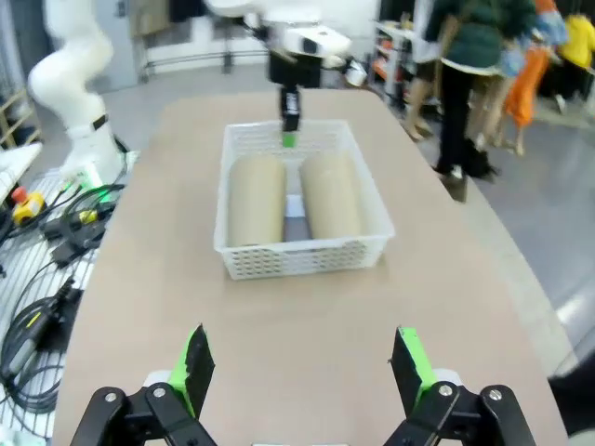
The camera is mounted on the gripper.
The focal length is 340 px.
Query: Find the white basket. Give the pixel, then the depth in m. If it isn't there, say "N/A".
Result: (x=298, y=261), 0.41 m
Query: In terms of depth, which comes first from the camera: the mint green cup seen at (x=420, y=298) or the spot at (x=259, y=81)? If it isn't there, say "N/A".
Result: N/A
